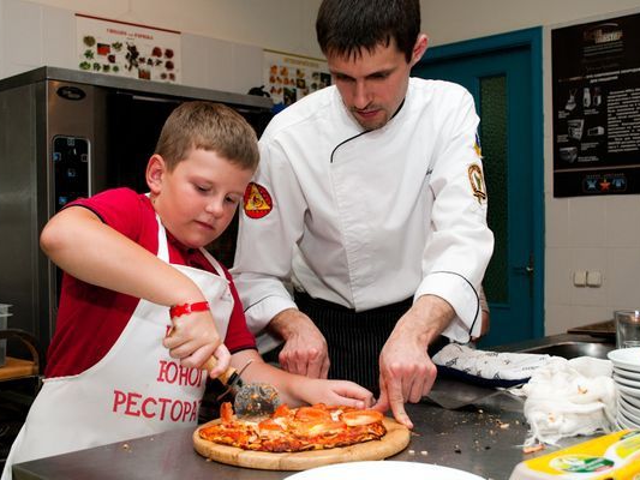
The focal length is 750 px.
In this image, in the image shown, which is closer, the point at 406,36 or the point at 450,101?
the point at 406,36

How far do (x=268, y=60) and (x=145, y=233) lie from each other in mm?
3050

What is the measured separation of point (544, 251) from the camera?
4.01m

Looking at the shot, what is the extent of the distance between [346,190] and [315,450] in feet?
2.52

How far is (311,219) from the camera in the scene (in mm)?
1743

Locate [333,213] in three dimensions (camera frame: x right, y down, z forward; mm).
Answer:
(29, -60, 1690)

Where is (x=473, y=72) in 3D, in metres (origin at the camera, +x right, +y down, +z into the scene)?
(0.89, -0.97, 4.38)

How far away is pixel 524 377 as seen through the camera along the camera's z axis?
1388 millimetres

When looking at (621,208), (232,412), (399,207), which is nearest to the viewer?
(232,412)

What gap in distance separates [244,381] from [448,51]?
134 inches

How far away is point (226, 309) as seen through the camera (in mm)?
1497

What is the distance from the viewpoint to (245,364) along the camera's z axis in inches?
59.0

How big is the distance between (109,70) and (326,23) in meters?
2.39

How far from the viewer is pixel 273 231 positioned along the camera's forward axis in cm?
168

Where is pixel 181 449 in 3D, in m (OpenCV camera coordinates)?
(-0.20, 0.30, 1.09)

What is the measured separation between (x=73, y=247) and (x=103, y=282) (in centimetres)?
7

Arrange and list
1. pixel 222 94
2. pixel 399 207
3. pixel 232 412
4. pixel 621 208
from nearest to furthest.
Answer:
pixel 232 412 < pixel 399 207 < pixel 222 94 < pixel 621 208

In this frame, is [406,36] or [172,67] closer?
[406,36]

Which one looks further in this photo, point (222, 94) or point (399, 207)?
point (222, 94)

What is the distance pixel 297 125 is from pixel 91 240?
69cm

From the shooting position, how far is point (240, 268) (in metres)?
1.69

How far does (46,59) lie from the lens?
11.0 ft

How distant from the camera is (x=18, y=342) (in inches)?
100
